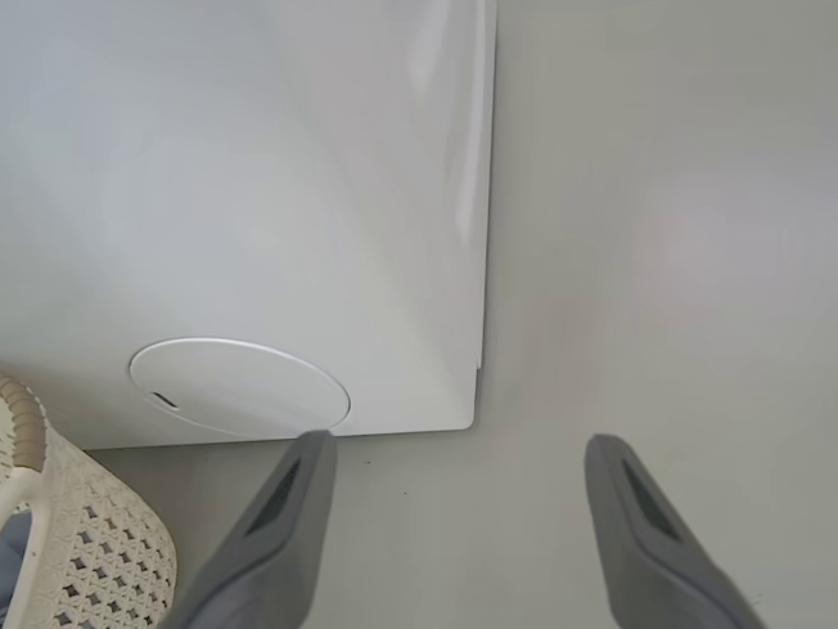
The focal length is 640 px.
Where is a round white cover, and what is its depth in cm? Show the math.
Pixel: (239, 386)
Edges: (135, 354), (340, 422)
Span in the image = √((340 - 135)² + (422 - 354)²) = 216 px
Physical span ≈ 10.3 cm
Distance = focal length × physical span / span in the image = 640 × 10.3 / 216 = 30.5 cm
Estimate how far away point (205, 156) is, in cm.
18.4
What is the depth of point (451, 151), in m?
0.319
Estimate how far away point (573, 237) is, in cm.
41.8
